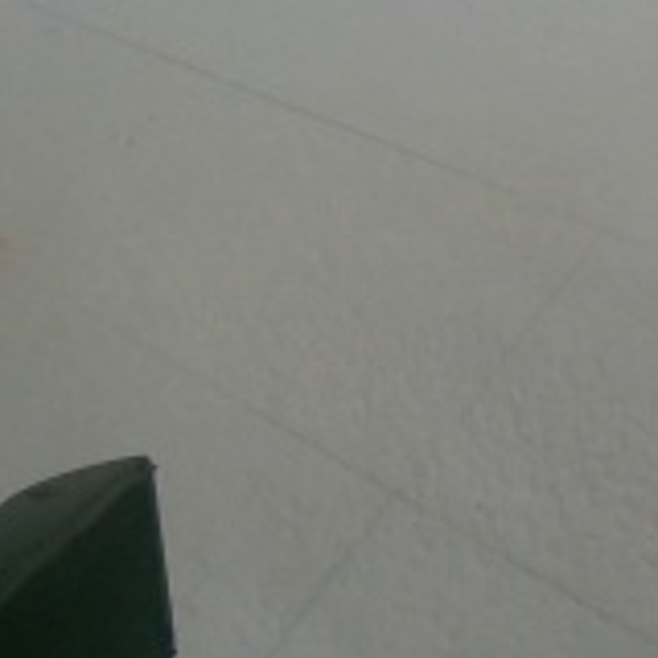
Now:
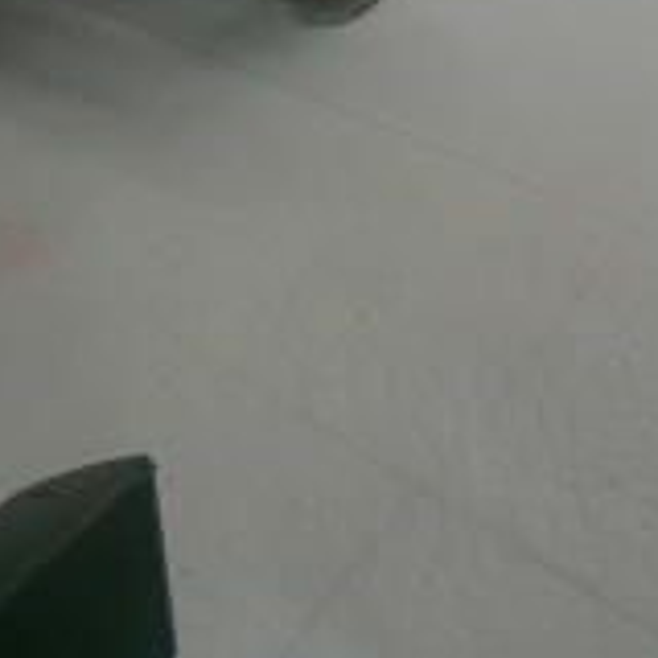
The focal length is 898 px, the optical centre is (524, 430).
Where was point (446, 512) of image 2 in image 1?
[423, 516]
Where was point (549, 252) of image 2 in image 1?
[521, 255]
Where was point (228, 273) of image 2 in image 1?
[200, 281]
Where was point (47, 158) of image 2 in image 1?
[14, 168]
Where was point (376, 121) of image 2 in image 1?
[346, 126]
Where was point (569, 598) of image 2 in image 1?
[548, 600]
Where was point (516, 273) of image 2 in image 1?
[489, 276]
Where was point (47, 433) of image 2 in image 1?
[19, 446]
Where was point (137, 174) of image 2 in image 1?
[106, 183]
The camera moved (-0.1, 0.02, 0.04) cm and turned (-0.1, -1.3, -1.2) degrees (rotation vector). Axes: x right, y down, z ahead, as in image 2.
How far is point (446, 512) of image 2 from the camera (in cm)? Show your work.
In image 1: (423, 516)
Lens distortion: small
Without the rotation = (423, 516) rotated by (0.1, 1.3, 1.2) degrees = (442, 512)
Parallax in x = 442 - 446 = -4 px, too small to triangulate
Depth by eye ~ 20.3 cm
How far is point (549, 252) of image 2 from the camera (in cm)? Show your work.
In image 1: (521, 255)
Lens distortion: small
Without the rotation = (521, 255) rotated by (0.1, 1.3, 1.2) degrees = (545, 254)
Parallax in x = 545 - 549 = -4 px, too small to triangulate
Depth by eye ~ 24.0 cm
